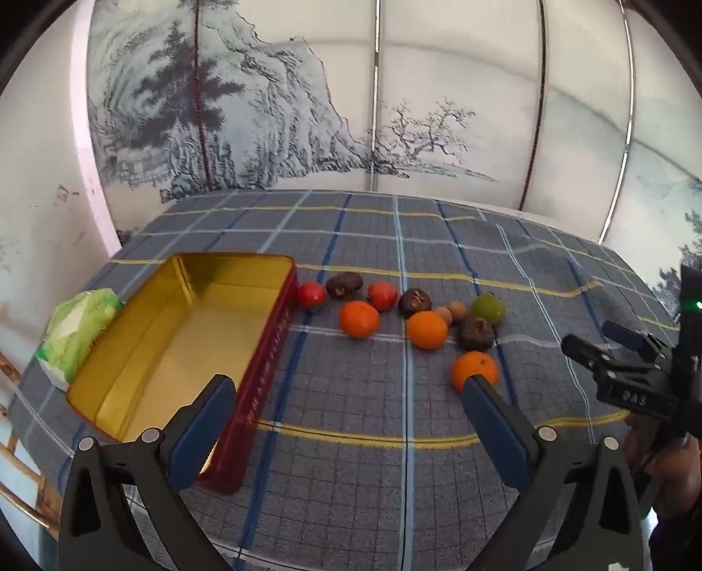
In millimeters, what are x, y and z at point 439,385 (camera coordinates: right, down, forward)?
(87, 83, 241)

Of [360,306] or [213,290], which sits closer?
[360,306]

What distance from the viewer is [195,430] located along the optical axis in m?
0.066

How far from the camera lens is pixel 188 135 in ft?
1.891

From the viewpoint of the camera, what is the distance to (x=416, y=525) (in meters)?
0.135

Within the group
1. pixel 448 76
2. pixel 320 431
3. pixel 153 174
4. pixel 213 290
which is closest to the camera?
pixel 320 431

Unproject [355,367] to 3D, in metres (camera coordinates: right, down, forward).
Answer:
(0.006, 0.069, 0.267)

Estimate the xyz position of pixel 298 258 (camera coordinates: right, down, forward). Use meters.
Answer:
(-0.092, -0.072, 0.475)

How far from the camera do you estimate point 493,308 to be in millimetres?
297

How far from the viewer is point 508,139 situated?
0.597m

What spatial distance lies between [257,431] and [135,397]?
15.4 centimetres

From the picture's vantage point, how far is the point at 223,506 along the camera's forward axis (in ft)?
0.473

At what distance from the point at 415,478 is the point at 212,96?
0.893 meters

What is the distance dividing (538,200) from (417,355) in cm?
79.5

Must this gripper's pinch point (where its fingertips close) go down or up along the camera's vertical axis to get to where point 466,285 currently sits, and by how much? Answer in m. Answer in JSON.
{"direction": "up", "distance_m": 0.055}

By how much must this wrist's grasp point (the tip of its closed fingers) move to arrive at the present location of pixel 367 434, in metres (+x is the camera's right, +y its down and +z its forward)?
(0.015, 0.077, 0.074)

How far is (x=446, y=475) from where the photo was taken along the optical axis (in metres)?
0.166

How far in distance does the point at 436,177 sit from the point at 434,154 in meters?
0.070

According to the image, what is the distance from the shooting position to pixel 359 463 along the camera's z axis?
0.597 ft

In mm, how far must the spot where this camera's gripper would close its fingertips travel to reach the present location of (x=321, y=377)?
136

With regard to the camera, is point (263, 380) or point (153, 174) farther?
point (153, 174)

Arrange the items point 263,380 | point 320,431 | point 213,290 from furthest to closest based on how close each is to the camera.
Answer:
point 213,290 > point 263,380 > point 320,431

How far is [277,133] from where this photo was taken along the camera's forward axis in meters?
0.618

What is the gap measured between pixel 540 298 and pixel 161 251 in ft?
2.586

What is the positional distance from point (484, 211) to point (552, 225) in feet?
1.066

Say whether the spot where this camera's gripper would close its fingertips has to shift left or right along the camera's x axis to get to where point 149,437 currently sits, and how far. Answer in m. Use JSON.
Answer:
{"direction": "left", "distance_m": 0.057}

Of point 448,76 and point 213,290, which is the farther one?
point 448,76
